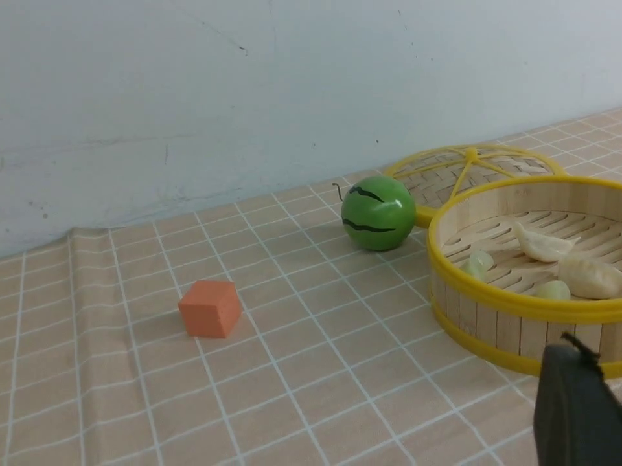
[request] For the orange cube, is its width over 0.07 m?
[reply] nope
[request] What's the camera depth reading for the orange cube in meters?
[reply] I'd say 0.48 m.
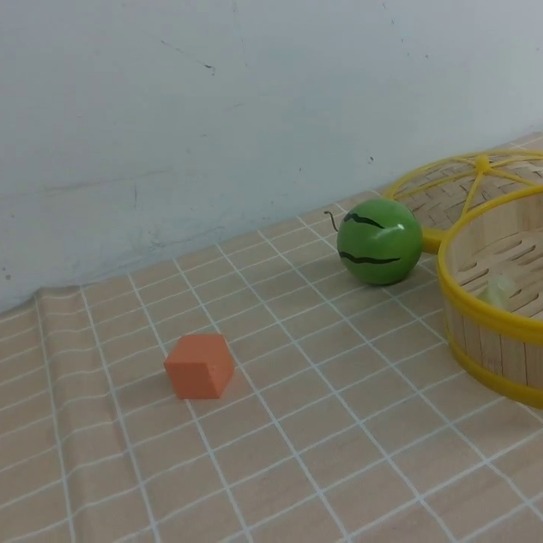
[request] What's the camera depth reading for the orange cube in meters?
[reply] I'd say 0.50 m.
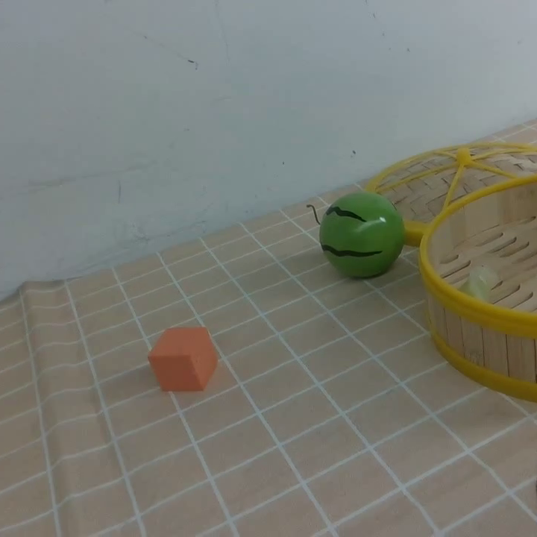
[request] What's the camera depth reading for the orange cube in meters?
[reply] I'd say 0.49 m.
